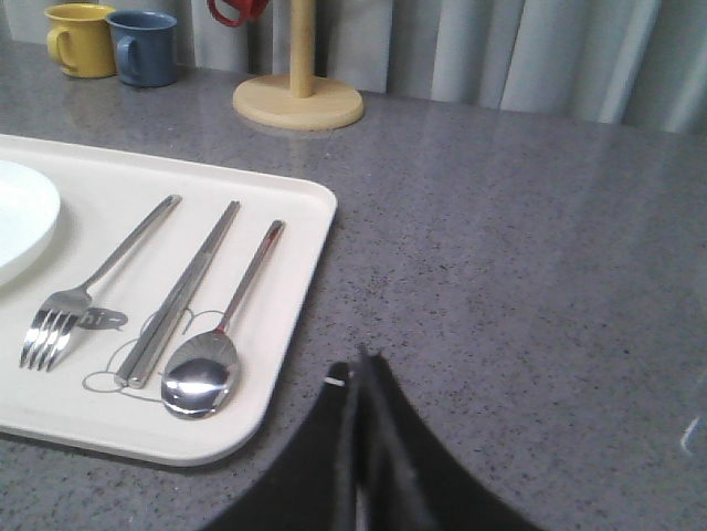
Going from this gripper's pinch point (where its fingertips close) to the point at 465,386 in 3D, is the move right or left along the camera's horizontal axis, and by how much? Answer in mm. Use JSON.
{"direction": "right", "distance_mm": 61}

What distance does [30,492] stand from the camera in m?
0.231

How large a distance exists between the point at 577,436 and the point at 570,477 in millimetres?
26

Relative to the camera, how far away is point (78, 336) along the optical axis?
0.306m

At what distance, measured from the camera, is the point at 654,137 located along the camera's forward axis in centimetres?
64.0

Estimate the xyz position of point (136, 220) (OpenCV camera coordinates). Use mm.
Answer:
(-158, -24, 404)

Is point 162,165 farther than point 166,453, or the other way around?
point 162,165

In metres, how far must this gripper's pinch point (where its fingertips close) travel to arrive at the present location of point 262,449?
0.161

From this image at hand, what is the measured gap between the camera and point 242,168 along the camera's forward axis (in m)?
0.489

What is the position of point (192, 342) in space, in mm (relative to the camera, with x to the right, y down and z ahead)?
(-84, 48, 292)

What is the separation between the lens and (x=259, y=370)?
0.973 ft

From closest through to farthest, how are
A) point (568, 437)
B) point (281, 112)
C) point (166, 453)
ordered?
point (166, 453) < point (568, 437) < point (281, 112)

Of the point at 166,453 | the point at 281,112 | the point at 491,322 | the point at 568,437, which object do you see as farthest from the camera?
the point at 281,112

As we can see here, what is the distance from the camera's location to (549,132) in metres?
0.625

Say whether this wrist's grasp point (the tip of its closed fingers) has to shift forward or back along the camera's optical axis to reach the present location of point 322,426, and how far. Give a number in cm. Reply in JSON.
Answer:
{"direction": "back", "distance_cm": 3.1}

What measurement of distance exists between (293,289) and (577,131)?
44.3cm

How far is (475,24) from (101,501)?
1.961ft

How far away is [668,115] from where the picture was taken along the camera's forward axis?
2.164 ft

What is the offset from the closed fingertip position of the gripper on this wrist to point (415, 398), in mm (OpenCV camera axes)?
(32, 46, 174)

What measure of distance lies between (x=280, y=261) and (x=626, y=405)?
22.8 cm

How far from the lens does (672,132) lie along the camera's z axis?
0.661 meters

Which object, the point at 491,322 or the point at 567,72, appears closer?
the point at 491,322

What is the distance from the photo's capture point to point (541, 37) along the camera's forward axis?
2.036 feet

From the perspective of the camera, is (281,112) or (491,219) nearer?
(491,219)

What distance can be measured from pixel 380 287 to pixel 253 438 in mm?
140

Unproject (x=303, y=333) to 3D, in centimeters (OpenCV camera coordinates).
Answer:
(-2.8, 4.8, 32.5)

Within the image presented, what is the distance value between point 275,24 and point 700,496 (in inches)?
24.48
